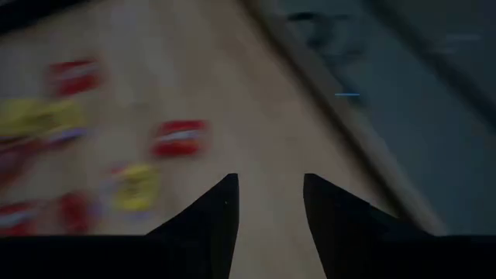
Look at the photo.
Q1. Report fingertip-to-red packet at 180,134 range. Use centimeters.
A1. 31.6

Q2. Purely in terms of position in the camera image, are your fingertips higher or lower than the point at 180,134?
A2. lower

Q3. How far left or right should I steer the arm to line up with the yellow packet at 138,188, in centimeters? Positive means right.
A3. -17.8

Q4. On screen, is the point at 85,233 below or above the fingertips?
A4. below

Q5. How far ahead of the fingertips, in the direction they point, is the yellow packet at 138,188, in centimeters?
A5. 23.0

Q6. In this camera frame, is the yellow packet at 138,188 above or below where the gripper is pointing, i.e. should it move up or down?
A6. down

